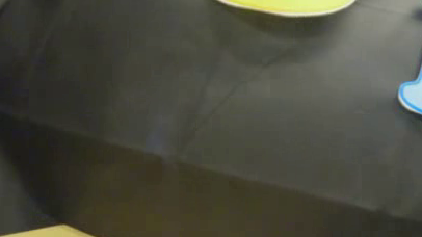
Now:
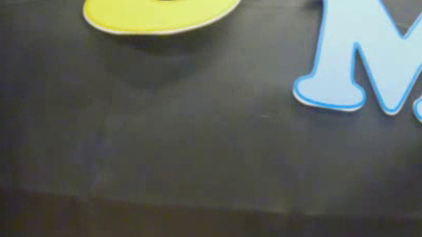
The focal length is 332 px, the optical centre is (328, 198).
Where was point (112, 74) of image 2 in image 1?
[220, 45]
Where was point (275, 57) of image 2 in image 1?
[382, 58]
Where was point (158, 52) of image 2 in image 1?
[269, 32]
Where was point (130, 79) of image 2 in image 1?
[238, 54]
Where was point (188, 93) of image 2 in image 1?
[297, 78]
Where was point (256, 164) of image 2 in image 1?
[352, 159]
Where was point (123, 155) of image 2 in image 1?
[219, 127]
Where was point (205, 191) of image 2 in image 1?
[297, 177]
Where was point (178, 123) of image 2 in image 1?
[282, 105]
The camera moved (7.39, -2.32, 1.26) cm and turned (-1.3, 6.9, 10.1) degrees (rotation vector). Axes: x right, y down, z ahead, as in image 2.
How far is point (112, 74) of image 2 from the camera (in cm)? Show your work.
Same point in image 1: (220, 45)
Lens distortion: too large to triangulate
Depth ≈ 42.4 cm
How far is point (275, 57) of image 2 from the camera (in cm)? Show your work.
Same point in image 1: (382, 58)
Lens distortion: too large to triangulate
Depth ≈ 51.3 cm
